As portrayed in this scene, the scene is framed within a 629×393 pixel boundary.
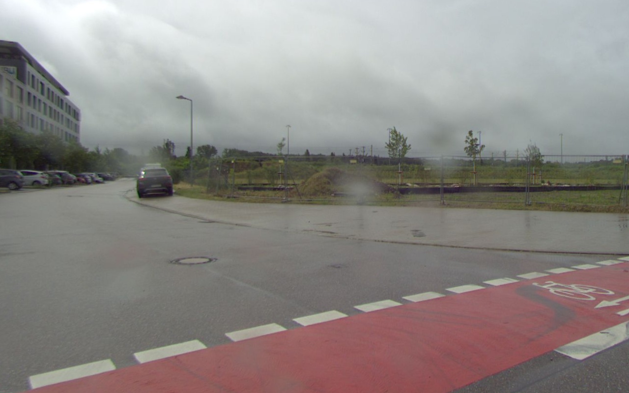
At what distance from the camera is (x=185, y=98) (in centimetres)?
4189

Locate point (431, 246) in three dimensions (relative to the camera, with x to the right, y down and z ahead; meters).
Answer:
(2.33, 0.96, 9.57)

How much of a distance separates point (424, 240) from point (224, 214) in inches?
378

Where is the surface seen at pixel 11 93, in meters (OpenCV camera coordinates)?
(-47.61, -15.89, 82.68)

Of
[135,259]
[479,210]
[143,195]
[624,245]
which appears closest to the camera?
[135,259]

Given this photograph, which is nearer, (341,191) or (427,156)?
(427,156)

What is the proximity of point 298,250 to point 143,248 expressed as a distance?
2.85 m

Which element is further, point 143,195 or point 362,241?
point 143,195

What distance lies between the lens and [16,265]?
26.5 feet

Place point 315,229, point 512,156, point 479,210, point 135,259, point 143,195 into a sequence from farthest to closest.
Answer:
point 143,195 > point 512,156 > point 479,210 > point 315,229 > point 135,259

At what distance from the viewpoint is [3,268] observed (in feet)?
26.0

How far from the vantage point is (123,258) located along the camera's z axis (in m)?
8.35

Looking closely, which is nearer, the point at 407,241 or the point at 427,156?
the point at 407,241

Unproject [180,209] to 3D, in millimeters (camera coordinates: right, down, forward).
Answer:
(-5414, 471, 20786)

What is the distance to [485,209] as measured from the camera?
1751 cm

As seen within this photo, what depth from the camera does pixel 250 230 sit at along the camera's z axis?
13509mm

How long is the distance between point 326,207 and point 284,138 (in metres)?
36.5

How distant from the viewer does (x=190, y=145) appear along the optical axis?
1655 inches

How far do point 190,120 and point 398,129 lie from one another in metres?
21.1

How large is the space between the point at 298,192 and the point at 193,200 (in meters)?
5.94

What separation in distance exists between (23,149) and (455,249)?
43170mm

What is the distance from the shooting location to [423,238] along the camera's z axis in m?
10.9

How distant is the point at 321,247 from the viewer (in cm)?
978
